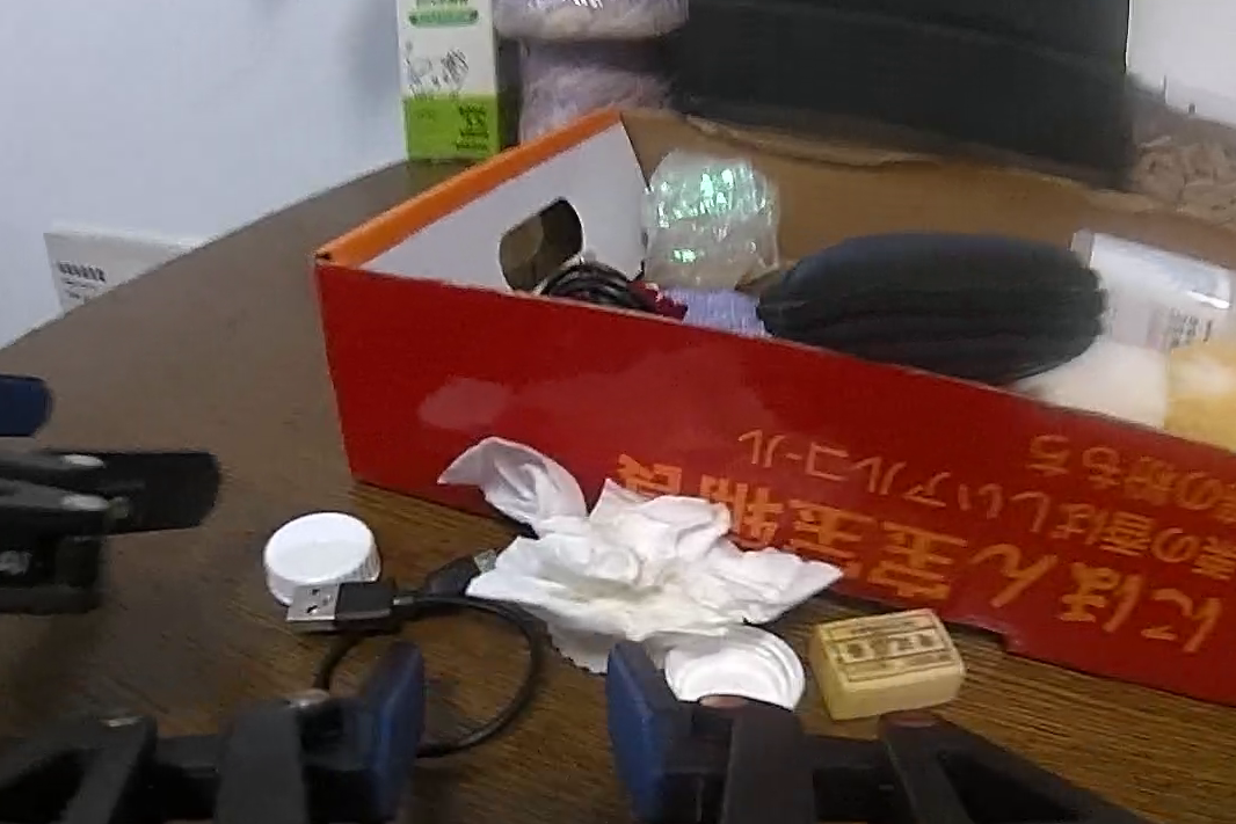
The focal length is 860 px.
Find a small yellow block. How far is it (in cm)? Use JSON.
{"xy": [872, 664], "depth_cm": 17.5}
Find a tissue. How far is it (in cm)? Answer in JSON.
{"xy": [653, 570], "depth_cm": 17.8}
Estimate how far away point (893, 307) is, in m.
0.158
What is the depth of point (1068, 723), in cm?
16.5
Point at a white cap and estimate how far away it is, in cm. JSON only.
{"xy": [318, 549], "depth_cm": 22.0}
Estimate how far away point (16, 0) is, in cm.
92.7
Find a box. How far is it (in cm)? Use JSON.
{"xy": [1136, 554], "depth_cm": 15.3}
